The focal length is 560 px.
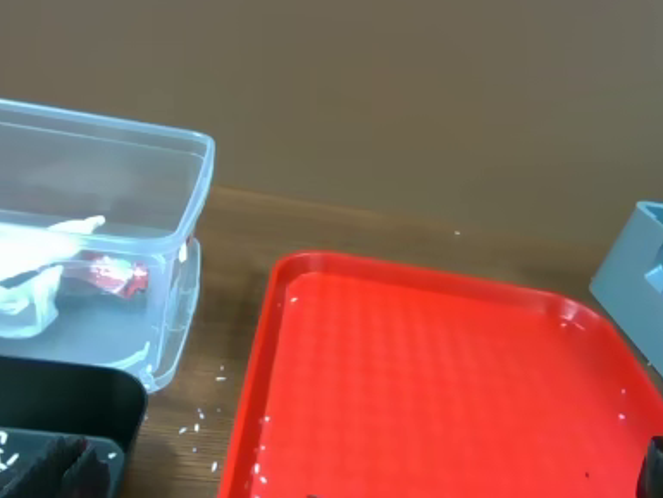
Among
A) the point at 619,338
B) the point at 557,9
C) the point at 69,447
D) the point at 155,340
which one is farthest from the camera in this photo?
the point at 557,9

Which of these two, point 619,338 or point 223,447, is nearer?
point 223,447

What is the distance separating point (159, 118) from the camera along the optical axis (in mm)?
582

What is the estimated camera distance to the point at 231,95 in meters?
0.571

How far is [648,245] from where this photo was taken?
0.486m

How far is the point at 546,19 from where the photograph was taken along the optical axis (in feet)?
1.772

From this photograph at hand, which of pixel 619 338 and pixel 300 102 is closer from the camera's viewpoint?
pixel 619 338

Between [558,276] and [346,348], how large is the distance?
29.6 cm

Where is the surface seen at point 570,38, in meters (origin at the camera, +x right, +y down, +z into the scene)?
(0.241, -0.211, 0.549)

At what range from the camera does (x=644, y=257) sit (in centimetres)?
48.8

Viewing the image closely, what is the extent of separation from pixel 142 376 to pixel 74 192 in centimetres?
17.7

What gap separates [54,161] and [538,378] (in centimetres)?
39.6

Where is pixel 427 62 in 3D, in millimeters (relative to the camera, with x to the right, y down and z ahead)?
(97, -185, 559)

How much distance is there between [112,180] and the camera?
1.430 ft

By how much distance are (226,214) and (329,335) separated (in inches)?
7.84

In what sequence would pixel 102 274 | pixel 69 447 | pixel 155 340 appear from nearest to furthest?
pixel 69 447 < pixel 102 274 < pixel 155 340

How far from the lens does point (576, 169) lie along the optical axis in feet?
2.017

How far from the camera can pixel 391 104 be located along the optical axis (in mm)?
577

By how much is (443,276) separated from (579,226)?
253 mm

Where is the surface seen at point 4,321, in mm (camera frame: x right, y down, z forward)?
(-186, 42, 330)

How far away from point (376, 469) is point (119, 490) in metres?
0.133

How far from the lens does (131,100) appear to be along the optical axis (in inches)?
22.55

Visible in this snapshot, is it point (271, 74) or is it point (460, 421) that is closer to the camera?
point (460, 421)
